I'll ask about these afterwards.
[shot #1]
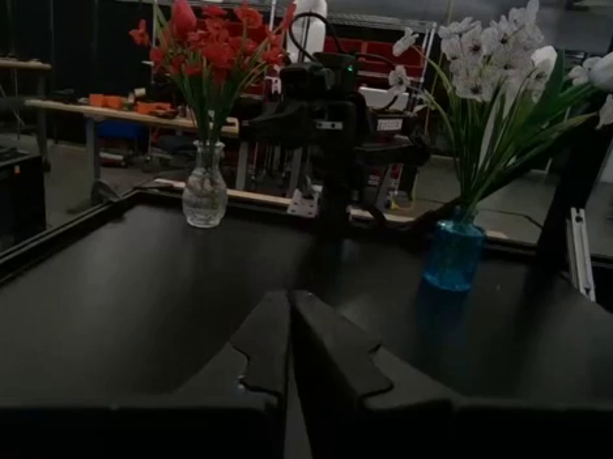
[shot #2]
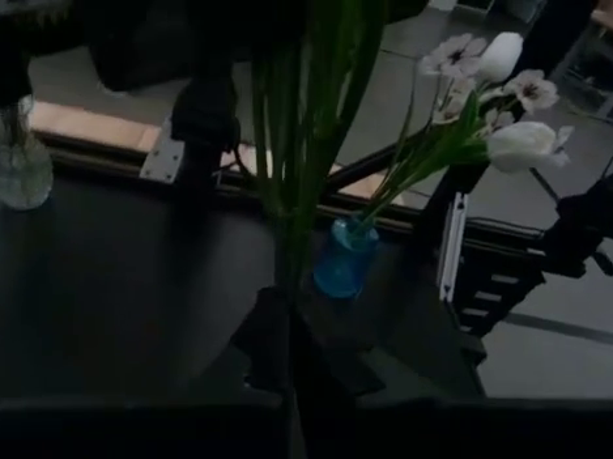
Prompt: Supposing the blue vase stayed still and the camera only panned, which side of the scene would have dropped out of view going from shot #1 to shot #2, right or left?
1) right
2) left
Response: 2)

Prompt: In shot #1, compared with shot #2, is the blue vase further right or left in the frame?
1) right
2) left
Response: 1)

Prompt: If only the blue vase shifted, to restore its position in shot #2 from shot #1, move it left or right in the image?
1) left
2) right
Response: 1)

